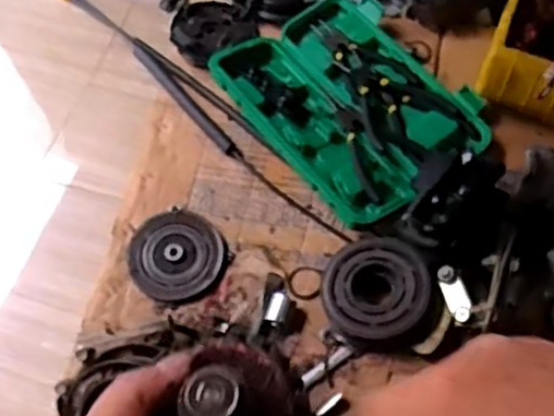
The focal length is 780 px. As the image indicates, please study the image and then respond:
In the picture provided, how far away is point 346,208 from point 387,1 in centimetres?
34.2

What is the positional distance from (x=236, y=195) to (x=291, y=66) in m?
0.189

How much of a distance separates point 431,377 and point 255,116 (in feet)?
2.298

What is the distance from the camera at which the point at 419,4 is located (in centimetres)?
101.0

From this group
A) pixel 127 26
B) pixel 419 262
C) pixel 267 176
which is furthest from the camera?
pixel 127 26

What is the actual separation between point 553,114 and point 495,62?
87 mm

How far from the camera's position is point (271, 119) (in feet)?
3.029

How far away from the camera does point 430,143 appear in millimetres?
905

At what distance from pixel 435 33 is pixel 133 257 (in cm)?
47.7

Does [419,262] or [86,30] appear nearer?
[419,262]

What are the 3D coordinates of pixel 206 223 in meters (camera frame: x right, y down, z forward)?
(-0.079, 0.018, 0.892)

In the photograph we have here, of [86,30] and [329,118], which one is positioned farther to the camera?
[86,30]

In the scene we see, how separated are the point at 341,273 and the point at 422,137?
0.209 metres

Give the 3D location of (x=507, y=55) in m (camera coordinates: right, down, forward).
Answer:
(0.252, -0.167, 0.845)

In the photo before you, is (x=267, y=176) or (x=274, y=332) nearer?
(x=274, y=332)

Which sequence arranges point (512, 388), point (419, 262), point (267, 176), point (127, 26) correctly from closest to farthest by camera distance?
point (512, 388) → point (419, 262) → point (267, 176) → point (127, 26)

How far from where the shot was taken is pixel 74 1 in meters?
1.106

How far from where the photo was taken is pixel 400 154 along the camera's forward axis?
87.0 cm

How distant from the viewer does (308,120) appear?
0.935 m

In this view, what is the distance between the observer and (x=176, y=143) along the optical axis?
954mm

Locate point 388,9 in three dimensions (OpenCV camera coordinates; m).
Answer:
(0.149, -0.263, 1.042)

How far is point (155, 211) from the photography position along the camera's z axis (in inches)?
35.58

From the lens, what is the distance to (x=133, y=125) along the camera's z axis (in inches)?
39.95
